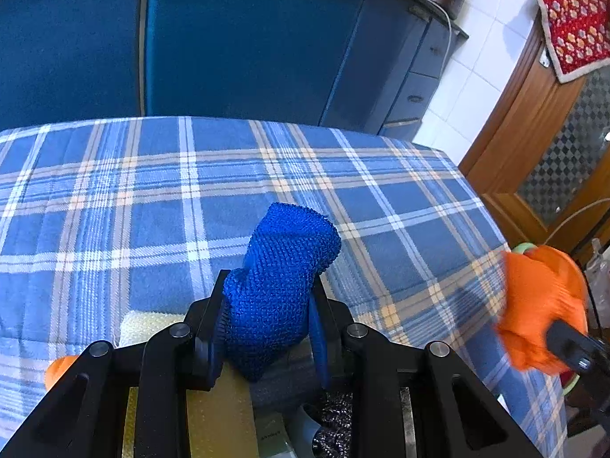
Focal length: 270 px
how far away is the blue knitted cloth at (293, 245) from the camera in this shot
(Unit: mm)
~119 millimeters

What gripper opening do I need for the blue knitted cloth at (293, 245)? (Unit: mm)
~33 millimeters

